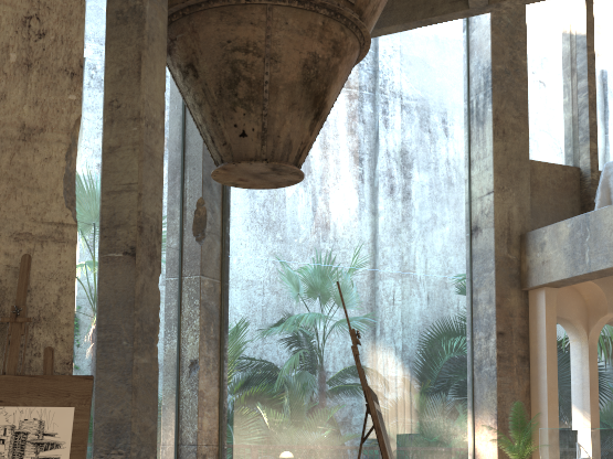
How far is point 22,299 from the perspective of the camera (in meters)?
4.35

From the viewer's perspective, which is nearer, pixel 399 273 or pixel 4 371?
pixel 4 371

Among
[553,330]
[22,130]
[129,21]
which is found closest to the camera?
[22,130]

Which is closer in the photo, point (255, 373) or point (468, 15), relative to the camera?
point (468, 15)

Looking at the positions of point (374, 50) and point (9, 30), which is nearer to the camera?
point (9, 30)

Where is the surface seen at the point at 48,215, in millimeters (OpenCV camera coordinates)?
(-1268, -65, 4772)

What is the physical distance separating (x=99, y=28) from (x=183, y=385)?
3966 centimetres

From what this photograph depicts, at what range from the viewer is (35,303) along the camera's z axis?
4650 millimetres

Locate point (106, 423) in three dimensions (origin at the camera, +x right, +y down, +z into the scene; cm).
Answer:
(-130, 126, 620)

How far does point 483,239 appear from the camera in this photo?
493 inches

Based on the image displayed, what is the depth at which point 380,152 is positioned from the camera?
184 feet

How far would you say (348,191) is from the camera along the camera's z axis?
5550cm

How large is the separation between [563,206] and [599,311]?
1470 millimetres

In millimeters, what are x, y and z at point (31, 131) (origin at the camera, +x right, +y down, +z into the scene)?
(-1353, -475, 4827)

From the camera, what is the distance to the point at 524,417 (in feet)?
36.9

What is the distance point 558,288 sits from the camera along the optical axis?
1217cm

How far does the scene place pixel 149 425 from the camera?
6312 millimetres

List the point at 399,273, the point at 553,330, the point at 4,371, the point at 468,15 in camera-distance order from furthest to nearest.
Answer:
the point at 399,273
the point at 553,330
the point at 468,15
the point at 4,371

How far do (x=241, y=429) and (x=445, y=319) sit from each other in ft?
50.0

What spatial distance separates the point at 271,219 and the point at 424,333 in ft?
36.2

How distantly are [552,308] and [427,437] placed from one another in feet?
130

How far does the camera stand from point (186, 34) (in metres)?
8.34

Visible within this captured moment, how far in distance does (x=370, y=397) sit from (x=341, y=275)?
4553cm
